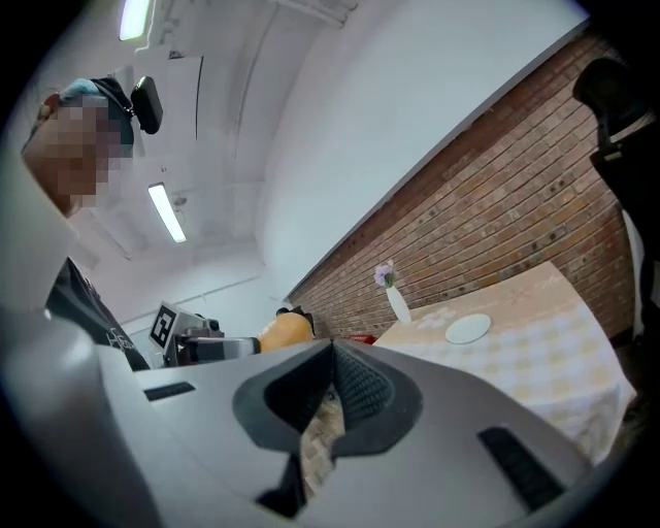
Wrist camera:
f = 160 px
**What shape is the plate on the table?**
Round

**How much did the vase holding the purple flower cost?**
I can't tell the vase's price from a photo.

**distance from camera to the white plate at [469, 329]? Give it in inches.**
The camera's distance to the white plate at [469, 329] comes out to 15.2 inches.

**Please compute the straight-line distance between the white plate at [469, 329] and the point at [468, 196]. Give it in inches.**
The real-world distance between the white plate at [469, 329] and the point at [468, 196] is approximately 25.8 inches.

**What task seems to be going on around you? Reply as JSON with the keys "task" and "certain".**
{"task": "possibly setting or clearing a table", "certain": false}

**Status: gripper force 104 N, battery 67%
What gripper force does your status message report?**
104 N

**Say the depth of the point at [268, 218]. Give it in inches.**
The camera's distance to the point at [268, 218] comes out to 99.3 inches.

**what is distance of the point at [345, 193] to the camera
Give it in inches.**
The camera's distance to the point at [345, 193] comes out to 43.0 inches.

